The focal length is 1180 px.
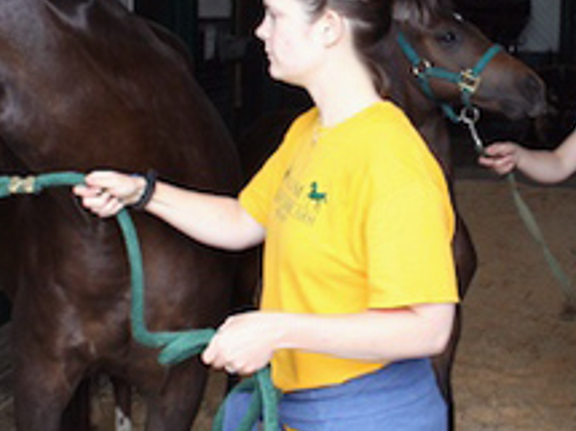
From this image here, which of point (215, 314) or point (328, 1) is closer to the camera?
point (328, 1)

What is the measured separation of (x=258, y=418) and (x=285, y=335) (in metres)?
0.29

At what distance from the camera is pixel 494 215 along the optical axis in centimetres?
799

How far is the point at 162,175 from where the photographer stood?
2.40 meters

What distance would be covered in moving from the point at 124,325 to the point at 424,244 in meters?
1.01

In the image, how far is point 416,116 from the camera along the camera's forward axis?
310 centimetres

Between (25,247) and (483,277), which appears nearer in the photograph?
(25,247)

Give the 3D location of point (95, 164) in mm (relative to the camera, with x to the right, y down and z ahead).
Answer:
(-359, -97, 2250)

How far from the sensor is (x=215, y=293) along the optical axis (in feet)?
8.33

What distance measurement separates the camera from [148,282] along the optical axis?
2380 mm

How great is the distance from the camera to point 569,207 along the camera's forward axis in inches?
334

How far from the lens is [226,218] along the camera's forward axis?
202 cm

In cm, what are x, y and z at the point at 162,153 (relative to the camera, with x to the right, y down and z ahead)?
(-25, -13, 241)

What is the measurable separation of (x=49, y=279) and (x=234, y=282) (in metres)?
0.72

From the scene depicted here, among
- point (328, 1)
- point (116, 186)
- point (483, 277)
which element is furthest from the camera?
point (483, 277)

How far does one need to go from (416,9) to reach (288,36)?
1.48 m

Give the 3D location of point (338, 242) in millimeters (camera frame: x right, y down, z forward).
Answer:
(71, 36, 1638)

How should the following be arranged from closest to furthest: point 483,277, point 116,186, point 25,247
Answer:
point 116,186
point 25,247
point 483,277

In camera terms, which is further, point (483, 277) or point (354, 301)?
point (483, 277)

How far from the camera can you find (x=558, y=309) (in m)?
5.72

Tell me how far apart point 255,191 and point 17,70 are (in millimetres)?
506

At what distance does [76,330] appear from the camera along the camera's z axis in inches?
94.9

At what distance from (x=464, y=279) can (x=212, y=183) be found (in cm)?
81
